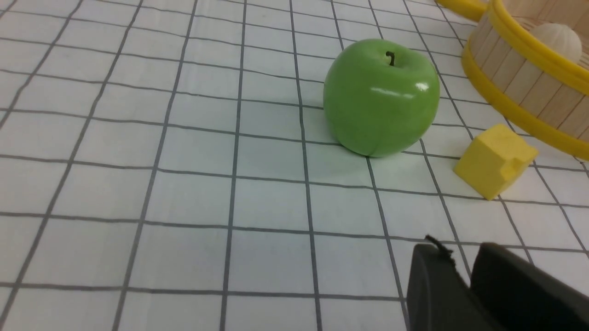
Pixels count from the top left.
[request] Can I get the width of the yellow foam cube? Measure in mm.
[reply] 40
[request] Checking: how far is the shiny green apple from my camera right now? Measure in mm.
[reply] 255
[request] How much is the distance from the yellow foam cube at pixel (x=494, y=160) to the shiny green apple at pixel (x=381, y=96)? Measure in mm.
[reply] 94
